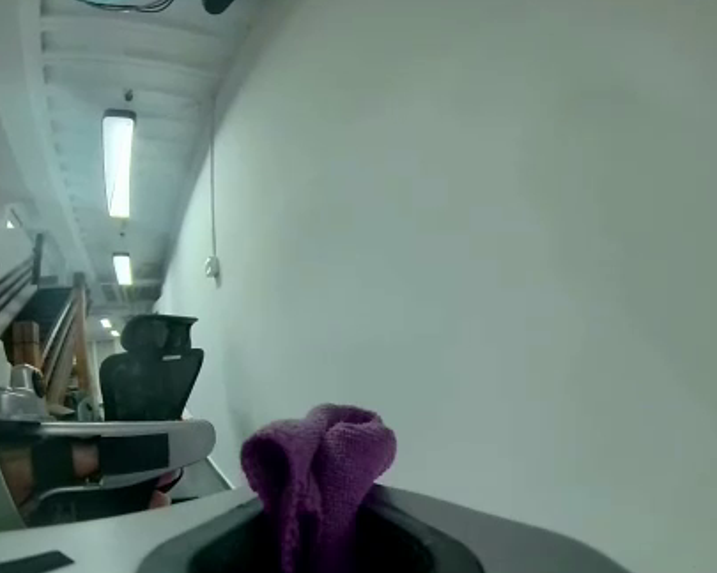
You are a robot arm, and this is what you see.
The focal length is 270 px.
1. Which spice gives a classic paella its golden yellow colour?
Saffron
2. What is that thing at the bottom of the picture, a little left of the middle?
It's a purple cloth, bunched up and held in the gripper.
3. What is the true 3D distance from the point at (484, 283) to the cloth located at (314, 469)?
It's about 35.1 cm.
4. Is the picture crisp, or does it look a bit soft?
It looks rather soft, with little fine detail.
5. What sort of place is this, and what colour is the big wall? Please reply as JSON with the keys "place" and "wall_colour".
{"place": "indoor room", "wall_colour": "white"}
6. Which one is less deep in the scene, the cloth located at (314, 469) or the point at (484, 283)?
The nearer one is the cloth located at (314, 469).
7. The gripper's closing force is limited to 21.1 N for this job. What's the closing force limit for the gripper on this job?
21.1 N
